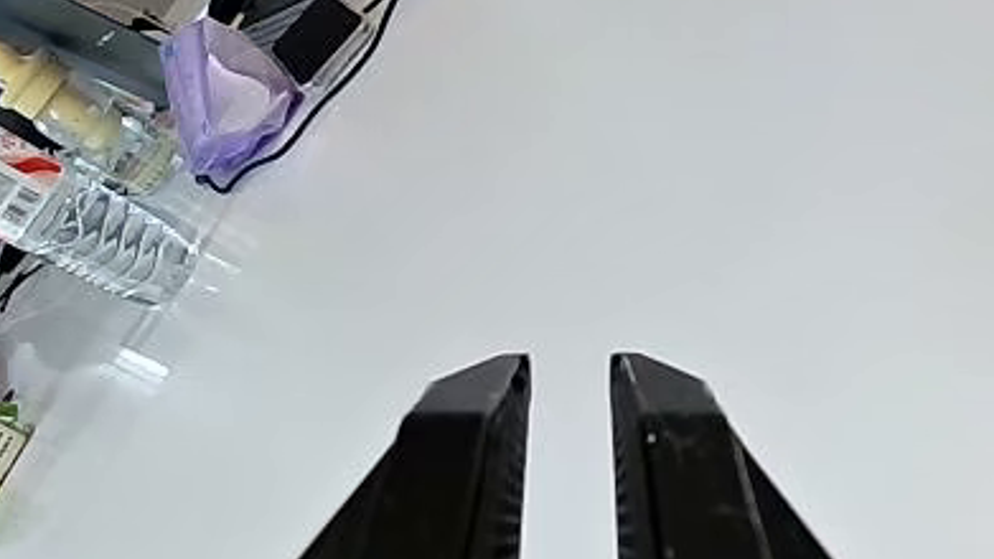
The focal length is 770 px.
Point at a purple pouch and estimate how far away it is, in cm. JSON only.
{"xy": [235, 97], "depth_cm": 59.7}
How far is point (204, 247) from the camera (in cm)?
57.9
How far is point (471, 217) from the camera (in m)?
0.336
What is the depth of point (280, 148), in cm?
58.3
